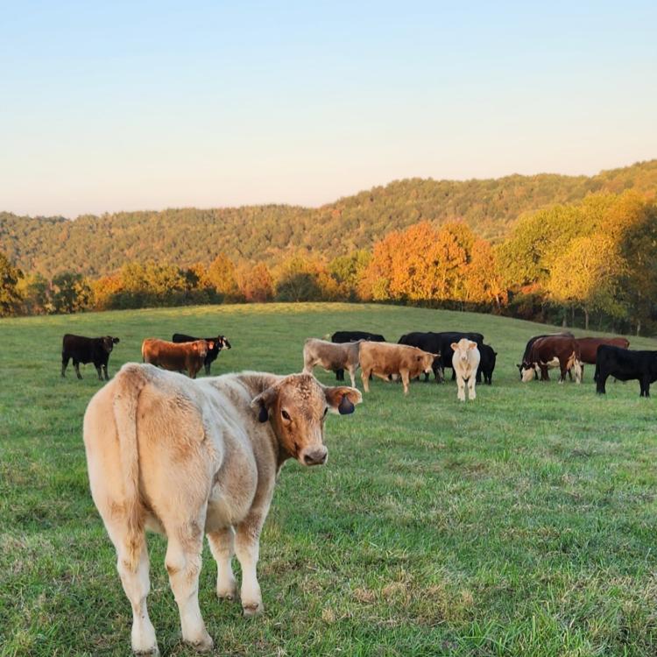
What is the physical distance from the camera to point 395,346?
18.6 meters

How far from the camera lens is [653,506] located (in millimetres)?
6453

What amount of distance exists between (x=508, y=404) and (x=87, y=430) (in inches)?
539

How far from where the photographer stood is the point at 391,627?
12.7ft

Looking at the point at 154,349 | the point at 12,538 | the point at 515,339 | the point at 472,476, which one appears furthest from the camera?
the point at 515,339

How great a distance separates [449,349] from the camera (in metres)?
22.0

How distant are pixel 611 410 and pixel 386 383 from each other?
26.5ft

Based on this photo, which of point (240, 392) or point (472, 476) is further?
point (472, 476)

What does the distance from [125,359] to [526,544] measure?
74.0 ft

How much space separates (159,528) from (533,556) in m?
3.44

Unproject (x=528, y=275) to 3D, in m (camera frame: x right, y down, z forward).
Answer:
(23.30, -6.17, 64.31)

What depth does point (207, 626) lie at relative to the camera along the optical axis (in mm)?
3963

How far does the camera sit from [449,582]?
439 cm

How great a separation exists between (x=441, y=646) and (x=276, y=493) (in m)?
3.76

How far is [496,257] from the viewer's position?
67062 millimetres

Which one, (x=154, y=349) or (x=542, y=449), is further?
(x=154, y=349)

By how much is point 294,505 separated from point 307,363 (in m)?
12.9

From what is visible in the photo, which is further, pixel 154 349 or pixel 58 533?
pixel 154 349

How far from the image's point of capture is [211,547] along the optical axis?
4.52m

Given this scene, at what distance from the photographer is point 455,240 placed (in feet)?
237

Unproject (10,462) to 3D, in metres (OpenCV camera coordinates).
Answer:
(-4.70, 1.99, 8.17)

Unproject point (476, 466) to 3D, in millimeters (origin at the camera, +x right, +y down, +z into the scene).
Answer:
(2244, 2097, 8398)

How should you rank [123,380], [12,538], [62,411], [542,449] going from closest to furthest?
[123,380] → [12,538] → [542,449] → [62,411]
